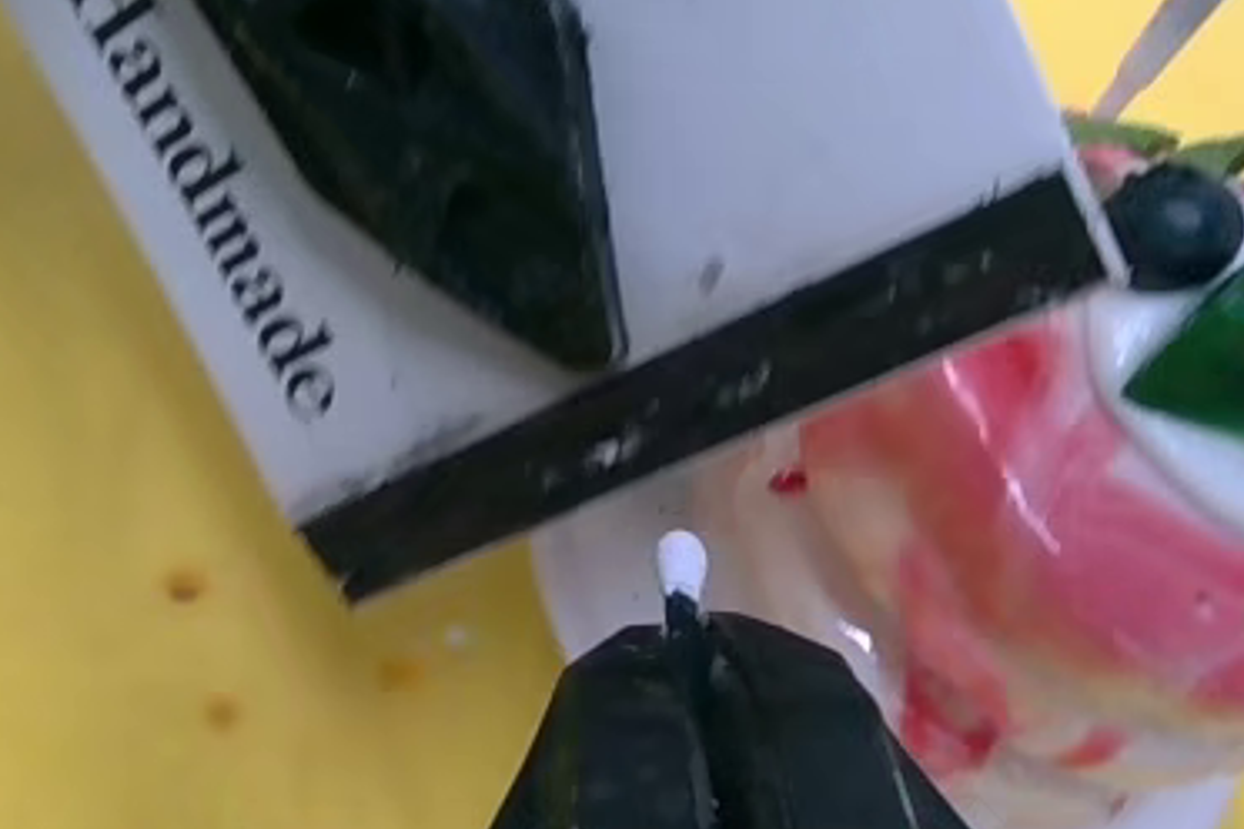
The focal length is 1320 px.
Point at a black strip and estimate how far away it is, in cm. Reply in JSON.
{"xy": [938, 289], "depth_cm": 10.4}
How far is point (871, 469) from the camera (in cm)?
15.2
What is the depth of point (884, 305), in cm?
10.6
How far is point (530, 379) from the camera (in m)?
0.119
